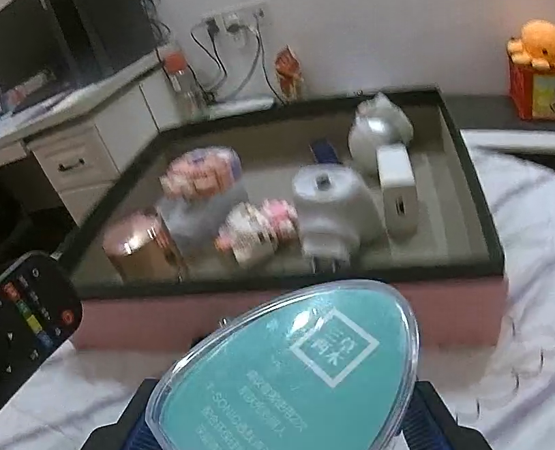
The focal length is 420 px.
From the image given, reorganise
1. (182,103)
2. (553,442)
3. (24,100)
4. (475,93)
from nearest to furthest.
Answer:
(553,442)
(475,93)
(182,103)
(24,100)

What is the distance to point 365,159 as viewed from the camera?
329mm

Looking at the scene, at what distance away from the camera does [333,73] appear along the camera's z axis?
1.326m

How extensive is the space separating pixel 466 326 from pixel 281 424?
14.1 cm

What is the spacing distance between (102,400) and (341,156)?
282 millimetres

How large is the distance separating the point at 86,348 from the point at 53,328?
121 millimetres

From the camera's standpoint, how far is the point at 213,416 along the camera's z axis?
0.086 m

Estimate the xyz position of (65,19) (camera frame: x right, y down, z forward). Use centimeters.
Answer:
(-63.9, -65.1, 105.8)

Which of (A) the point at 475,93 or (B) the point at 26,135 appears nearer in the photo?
(B) the point at 26,135

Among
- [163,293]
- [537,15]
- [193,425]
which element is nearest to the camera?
[193,425]

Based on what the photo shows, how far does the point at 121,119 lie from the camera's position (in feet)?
3.771

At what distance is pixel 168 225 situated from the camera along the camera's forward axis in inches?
12.02

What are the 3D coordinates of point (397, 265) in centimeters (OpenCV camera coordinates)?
(5.3, 1.7, 18.0)

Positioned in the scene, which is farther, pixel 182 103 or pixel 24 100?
pixel 24 100

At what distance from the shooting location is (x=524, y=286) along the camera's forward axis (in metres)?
0.213

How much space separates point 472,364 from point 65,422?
24.0 centimetres

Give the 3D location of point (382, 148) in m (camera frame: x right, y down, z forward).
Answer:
(0.080, -0.061, 0.315)

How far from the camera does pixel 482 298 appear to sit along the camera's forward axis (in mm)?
176

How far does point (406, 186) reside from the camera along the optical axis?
0.848 feet

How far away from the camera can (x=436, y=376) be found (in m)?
0.188

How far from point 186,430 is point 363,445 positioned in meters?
0.039

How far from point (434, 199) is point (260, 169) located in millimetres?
170
